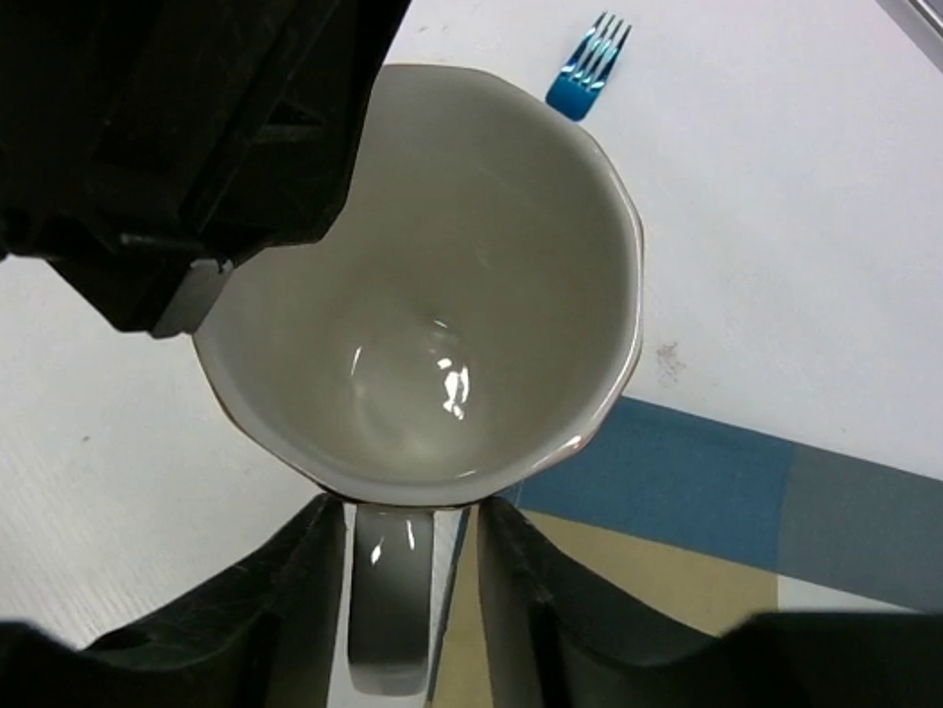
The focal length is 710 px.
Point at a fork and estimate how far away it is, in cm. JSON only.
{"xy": [579, 81], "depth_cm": 36.9}
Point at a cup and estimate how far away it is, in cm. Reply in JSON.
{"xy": [423, 357], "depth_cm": 15.8}
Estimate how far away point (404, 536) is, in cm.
12.7
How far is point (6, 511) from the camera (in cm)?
29.6
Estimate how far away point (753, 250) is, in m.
0.366
